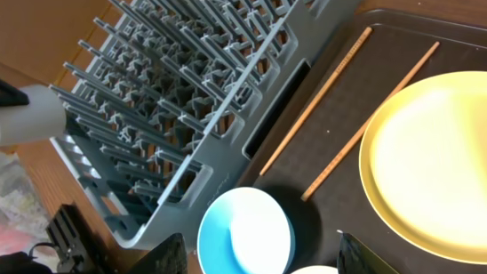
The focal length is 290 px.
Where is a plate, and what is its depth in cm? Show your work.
Location: (453, 146)
Edge pixels: (452, 73), (452, 259)
Size in pixels = 259 - 73 = 186 px
Real size ~ 18.3 cm
Distance = focal length * real size / size in pixels = 290 * 18.3 / 186 = 28.5 cm
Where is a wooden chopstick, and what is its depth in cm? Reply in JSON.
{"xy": [348, 146], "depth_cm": 33.9}
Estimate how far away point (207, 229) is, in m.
0.352
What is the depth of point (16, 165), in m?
0.794
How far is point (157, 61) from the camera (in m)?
0.546
